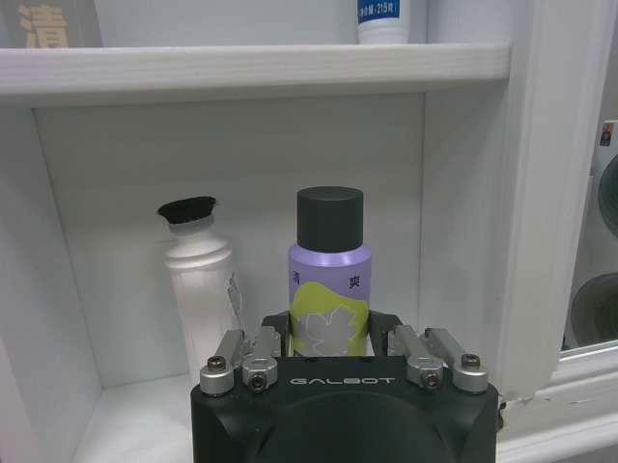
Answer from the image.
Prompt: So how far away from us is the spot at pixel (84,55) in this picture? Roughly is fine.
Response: 15 cm

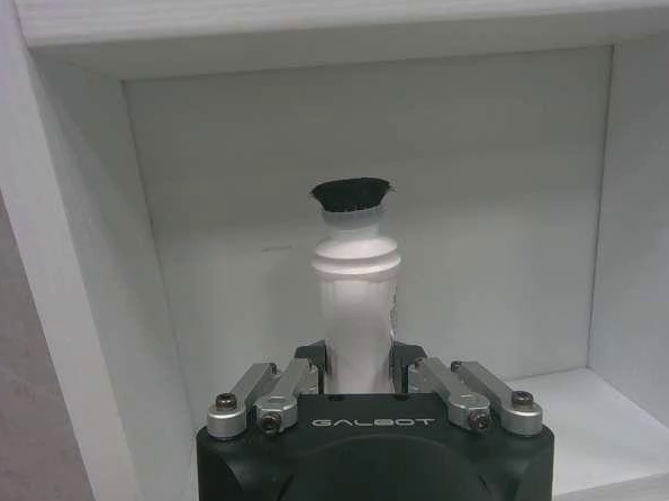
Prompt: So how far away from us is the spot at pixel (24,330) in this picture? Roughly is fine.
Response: 24 cm

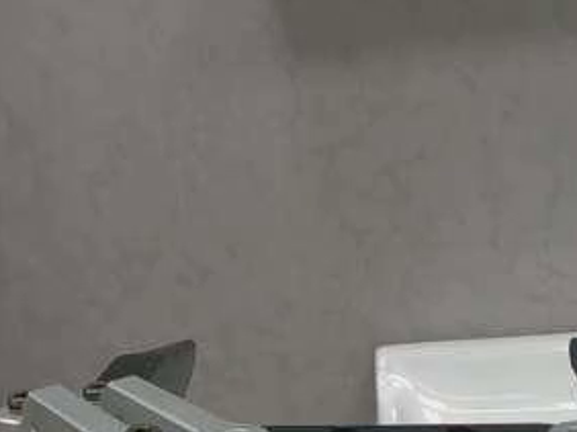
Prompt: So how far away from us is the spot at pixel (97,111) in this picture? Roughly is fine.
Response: 67 cm

